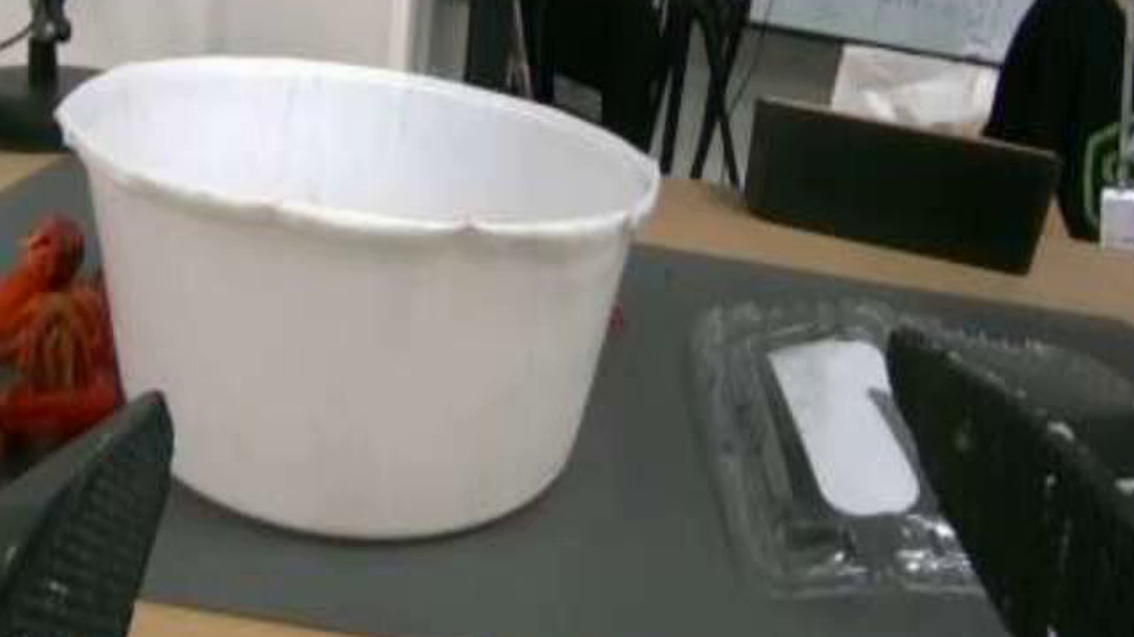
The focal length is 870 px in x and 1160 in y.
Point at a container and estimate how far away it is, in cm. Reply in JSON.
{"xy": [367, 264], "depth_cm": 24.5}
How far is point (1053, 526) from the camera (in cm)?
8.8
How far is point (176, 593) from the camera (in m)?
0.26
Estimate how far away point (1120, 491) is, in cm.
8.0
